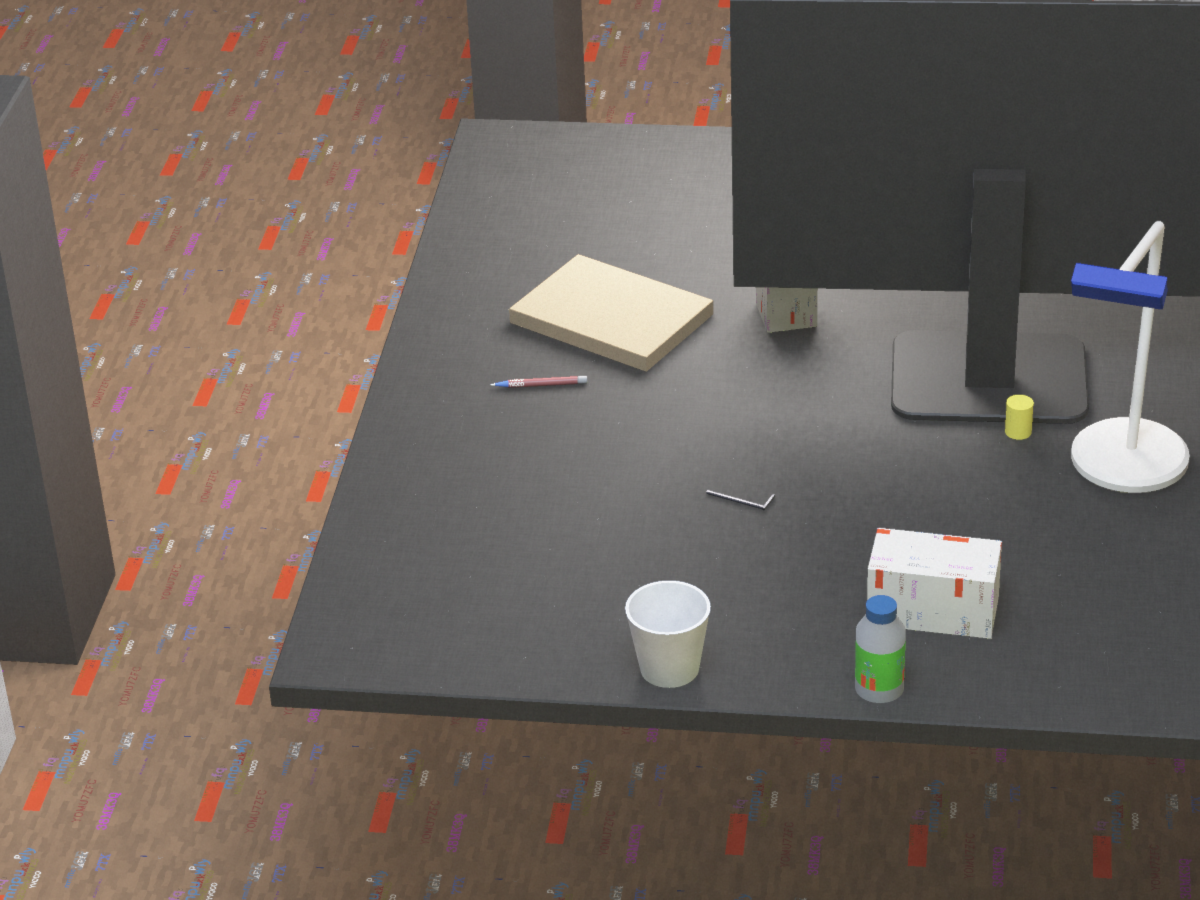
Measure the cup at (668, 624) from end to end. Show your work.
Physical size ≈ 10.6 cm
Edge pixels: (668, 581), (668, 687)
Apparent size = 687 - 581 = 106 px
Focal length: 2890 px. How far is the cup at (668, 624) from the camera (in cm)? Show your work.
Distance from the camera = focal length · physical size / apparent size = 2890 · 10.6 / 106 = 289.0 cm
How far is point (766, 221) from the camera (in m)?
3.198
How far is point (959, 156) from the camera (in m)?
3.126
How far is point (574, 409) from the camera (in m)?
3.280
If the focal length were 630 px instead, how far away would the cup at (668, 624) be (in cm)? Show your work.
Distance from the camera = focal length · physical size / apparent size = 630 · 10.6 / 106 = 63.0 cm
